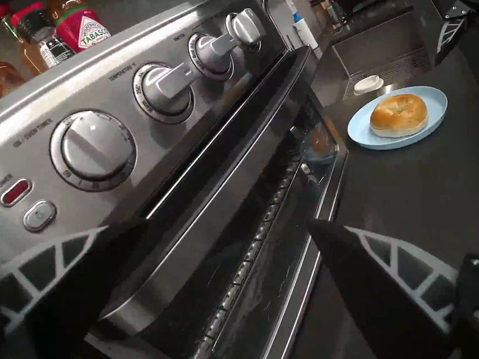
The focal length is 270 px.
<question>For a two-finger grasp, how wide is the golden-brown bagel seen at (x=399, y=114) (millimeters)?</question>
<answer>95 millimeters</answer>
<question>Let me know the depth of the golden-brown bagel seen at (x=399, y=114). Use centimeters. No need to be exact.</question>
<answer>43 centimeters</answer>
